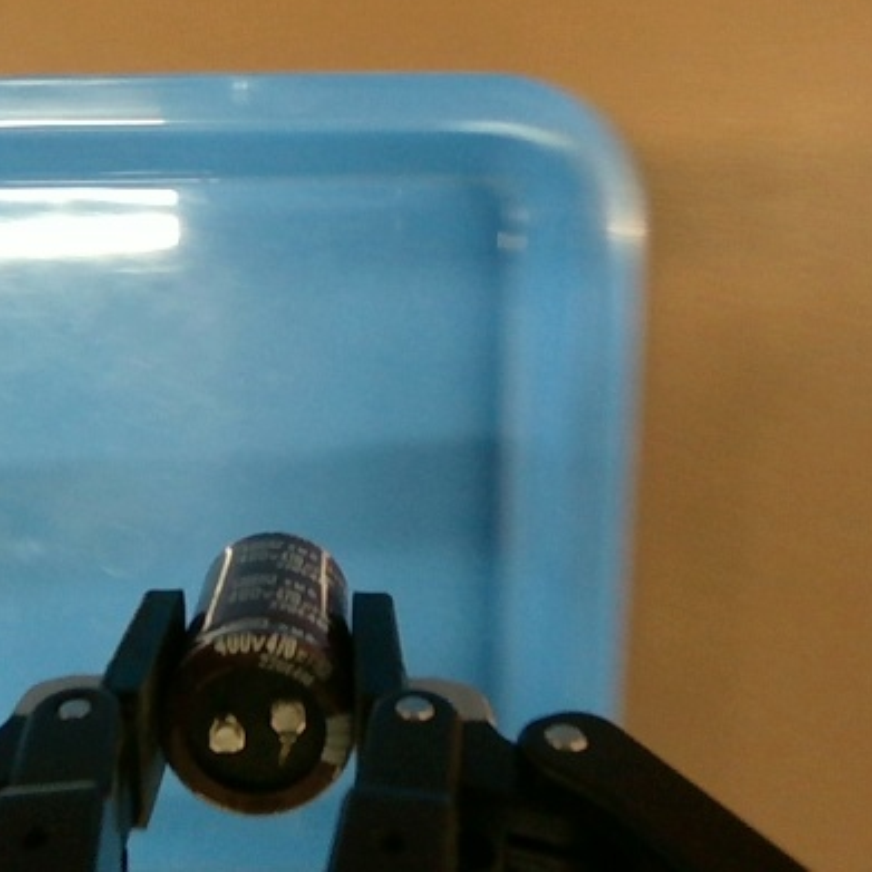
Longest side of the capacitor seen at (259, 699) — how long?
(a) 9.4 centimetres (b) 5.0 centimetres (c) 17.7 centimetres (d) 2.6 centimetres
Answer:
(b)
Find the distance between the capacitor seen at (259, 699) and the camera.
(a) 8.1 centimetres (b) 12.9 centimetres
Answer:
(b)
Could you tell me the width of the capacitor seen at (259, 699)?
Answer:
2.7 centimetres.
